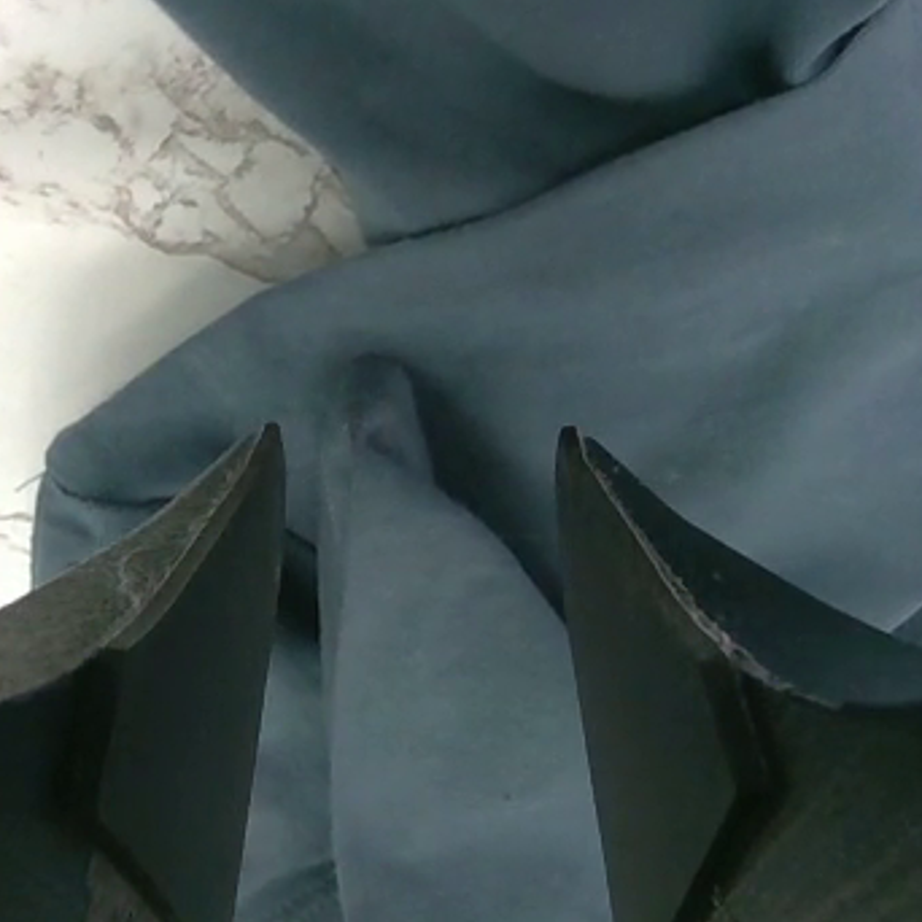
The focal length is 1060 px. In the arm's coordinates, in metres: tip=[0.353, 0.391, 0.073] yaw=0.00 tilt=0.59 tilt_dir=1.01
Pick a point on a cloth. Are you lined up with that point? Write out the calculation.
Cloth: pixel (699, 9)
Going straight down, the gripper lands at: (351, 373)
Offset right in the image ≈ 0.040 m
Offset up in the image ≈ 0.061 m
Image right, in the arm's axes = (cos(yaw), sin(yaw)) = (cos(0.00), sin(0.00)) = (1.000, 0.000)
Image up, in the arm's axes = (-sin(yaw), cos(yaw)) = (0.000, 1.000)
Move = offset right × image right + offset up × image up = 0.040 × (1.000, 0.000) + 0.061 × (0.000, 1.000) = (0.040, 0.061) m
New position = tip + move = (0.353, 0.391) + (0.040, 0.061) = (0.393, 0.452) m
Distance to move = √(0.040² + 0.061²) = 0.073 m
Lined up (within 0.02 m)? 0.073 ≥ 0.02, so no
